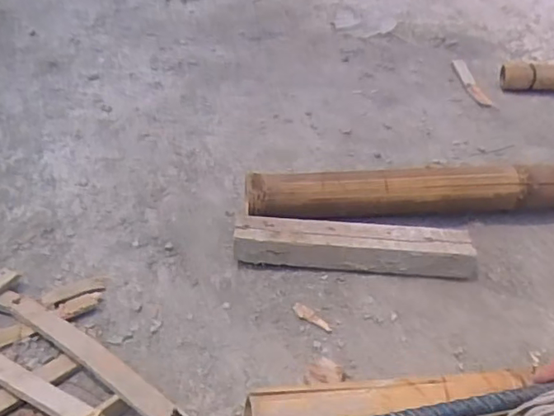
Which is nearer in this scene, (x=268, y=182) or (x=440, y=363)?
(x=440, y=363)

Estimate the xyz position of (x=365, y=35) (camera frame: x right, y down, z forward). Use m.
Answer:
(0.213, -0.416, 1.312)

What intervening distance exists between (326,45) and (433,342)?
87.6 cm

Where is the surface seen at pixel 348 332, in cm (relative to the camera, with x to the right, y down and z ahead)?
(8.1, 14.0, 61.6)

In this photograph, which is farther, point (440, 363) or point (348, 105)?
point (348, 105)

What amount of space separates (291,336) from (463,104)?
0.667m

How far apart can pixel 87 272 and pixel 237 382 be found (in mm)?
244

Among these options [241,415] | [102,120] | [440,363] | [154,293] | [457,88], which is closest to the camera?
[241,415]

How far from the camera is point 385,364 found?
58.7 cm

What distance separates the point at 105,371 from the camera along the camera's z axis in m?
0.525

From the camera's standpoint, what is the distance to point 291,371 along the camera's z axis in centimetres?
57.1

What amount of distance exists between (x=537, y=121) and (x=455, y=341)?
1.945 ft

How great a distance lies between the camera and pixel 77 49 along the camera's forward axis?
1190 millimetres

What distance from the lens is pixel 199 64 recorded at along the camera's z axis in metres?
1.162

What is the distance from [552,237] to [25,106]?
2.997 ft

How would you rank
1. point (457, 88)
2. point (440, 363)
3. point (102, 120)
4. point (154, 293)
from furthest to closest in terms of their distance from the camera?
point (457, 88) → point (102, 120) → point (154, 293) → point (440, 363)

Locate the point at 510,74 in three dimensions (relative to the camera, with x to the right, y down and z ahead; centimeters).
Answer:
(45.9, -26.1, 107.1)

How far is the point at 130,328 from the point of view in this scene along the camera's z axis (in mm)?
610

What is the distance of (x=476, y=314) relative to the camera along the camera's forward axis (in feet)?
2.138

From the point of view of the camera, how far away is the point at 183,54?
1193 millimetres

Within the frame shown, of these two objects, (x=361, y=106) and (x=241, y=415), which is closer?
(x=241, y=415)

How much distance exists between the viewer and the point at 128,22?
134.4 centimetres

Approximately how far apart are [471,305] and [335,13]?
3.220 ft
